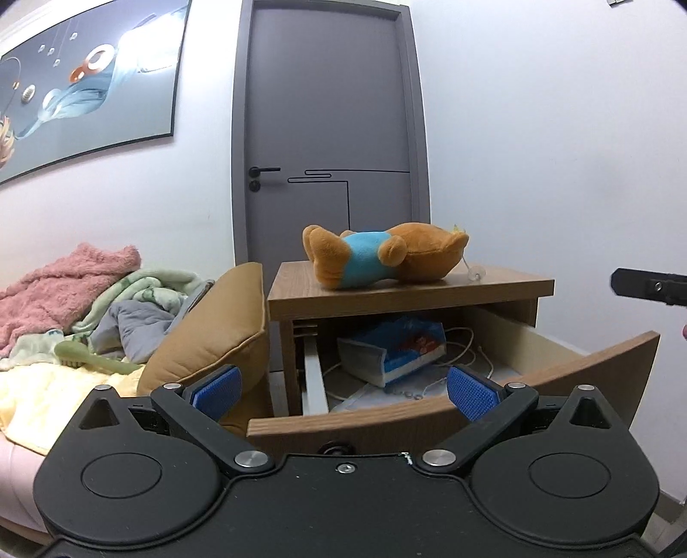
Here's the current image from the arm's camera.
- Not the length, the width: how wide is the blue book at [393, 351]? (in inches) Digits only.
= 3.5
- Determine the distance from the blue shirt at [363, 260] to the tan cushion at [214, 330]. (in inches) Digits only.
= 7.1
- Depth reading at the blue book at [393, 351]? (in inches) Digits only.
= 17.3
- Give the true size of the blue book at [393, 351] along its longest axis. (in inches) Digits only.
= 6.5
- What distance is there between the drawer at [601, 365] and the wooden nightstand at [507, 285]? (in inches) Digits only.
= 8.1
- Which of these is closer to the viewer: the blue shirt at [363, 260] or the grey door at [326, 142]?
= blue shirt
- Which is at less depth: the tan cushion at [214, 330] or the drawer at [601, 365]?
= drawer
